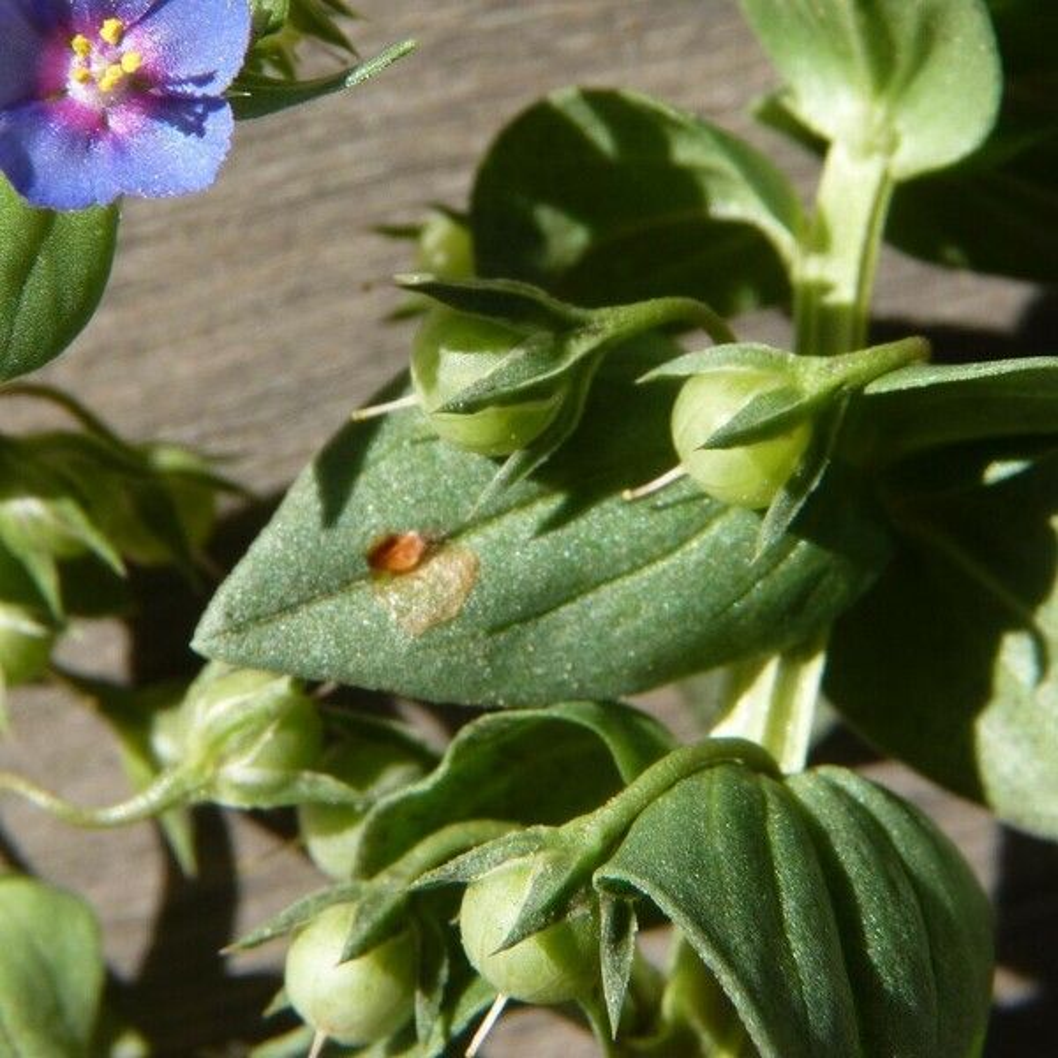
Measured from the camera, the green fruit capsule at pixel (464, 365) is 3.3 inches away.
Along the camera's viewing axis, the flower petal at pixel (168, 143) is 3.2 inches out.
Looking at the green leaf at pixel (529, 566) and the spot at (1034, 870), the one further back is the spot at (1034, 870).
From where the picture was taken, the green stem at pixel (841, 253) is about 3.8 inches away.
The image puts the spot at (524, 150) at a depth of 3.9 inches.
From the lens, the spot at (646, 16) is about 4.3 inches away.
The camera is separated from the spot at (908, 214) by 4.1 inches.
